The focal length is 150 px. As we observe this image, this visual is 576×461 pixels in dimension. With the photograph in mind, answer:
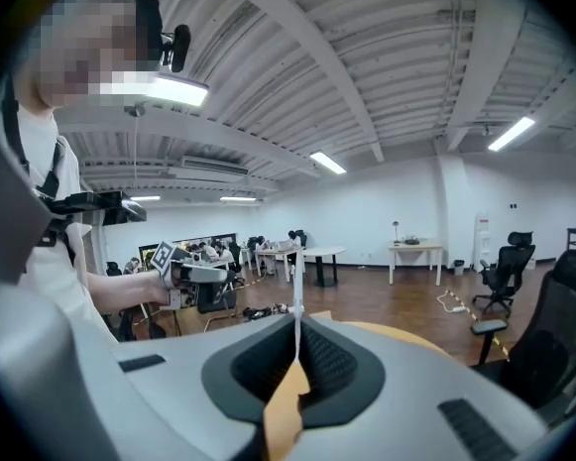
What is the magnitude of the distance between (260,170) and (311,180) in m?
1.55

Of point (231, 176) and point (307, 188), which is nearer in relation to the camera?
point (231, 176)

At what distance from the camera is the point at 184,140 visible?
2.07 m

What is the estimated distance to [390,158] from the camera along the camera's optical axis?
2939 millimetres

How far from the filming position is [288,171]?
4.21 m

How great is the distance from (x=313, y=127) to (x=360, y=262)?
11.109 ft

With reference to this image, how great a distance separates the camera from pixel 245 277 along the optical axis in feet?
14.80

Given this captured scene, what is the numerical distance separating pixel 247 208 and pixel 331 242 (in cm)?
393.9

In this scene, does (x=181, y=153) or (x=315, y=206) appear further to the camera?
(x=315, y=206)

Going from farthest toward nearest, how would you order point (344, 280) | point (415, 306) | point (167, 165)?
point (344, 280) > point (167, 165) > point (415, 306)

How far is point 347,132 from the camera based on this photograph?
242.9cm

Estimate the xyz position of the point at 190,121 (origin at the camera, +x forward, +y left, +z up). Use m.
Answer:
(1.564, 1.303, 1.450)

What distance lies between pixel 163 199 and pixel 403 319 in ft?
19.86

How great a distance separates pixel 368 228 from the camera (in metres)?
3.52

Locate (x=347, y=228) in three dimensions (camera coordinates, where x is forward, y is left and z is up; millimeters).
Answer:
(3878, -1616, 62)

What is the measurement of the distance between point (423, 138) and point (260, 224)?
5933 millimetres

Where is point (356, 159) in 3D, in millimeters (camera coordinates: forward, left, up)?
(3461, -1749, 1874)

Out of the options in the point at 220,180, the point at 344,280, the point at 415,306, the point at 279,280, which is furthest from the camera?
the point at 279,280

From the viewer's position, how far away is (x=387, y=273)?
9.885ft

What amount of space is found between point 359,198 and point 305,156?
1732 millimetres

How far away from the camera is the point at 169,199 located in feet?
12.41

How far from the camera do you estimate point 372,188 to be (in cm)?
334.1

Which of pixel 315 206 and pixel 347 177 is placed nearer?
pixel 347 177
